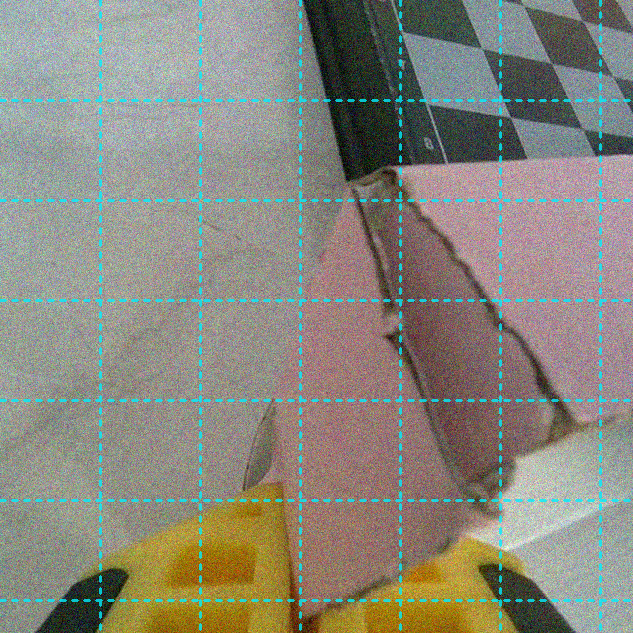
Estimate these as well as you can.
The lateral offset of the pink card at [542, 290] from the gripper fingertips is 2cm to the right.
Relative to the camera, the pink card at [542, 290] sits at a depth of 5cm.
